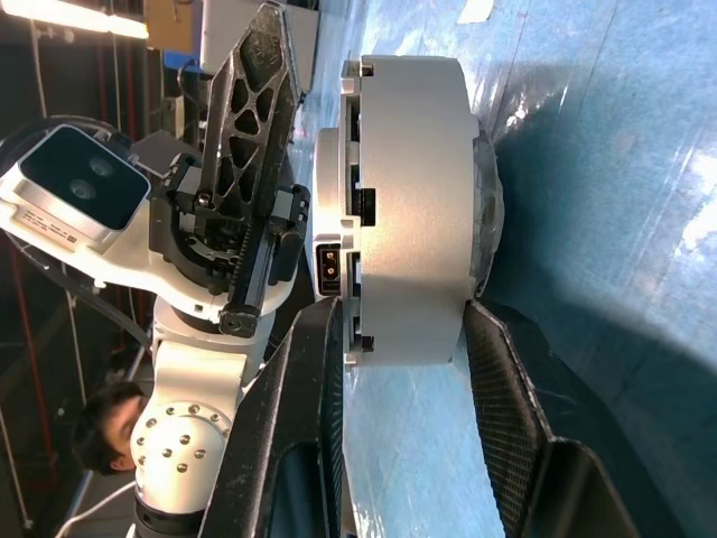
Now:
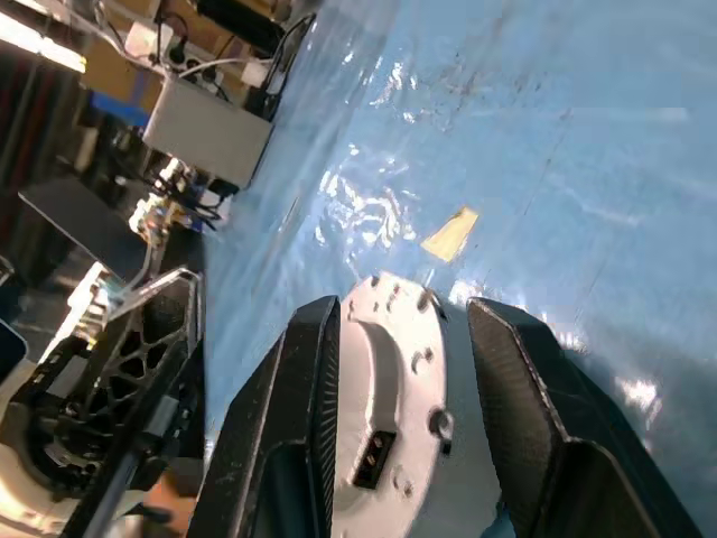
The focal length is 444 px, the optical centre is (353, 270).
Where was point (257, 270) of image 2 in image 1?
hidden
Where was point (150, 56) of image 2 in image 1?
out of view
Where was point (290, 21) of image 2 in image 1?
out of view
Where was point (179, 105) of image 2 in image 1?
[223, 22]
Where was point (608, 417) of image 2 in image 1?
on the gripper
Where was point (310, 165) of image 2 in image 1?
[353, 26]
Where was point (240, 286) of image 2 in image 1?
hidden
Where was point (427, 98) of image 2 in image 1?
out of view
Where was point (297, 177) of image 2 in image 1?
[344, 48]
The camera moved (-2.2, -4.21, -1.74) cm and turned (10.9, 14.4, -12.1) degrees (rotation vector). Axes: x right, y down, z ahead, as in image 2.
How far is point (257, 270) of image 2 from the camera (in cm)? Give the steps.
Same point in image 1: hidden, so can't triangulate
Depth ≈ 46.0 cm
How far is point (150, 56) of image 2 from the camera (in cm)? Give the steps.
Same point in image 1: out of view, so can't triangulate
Depth ≈ 90.4 cm
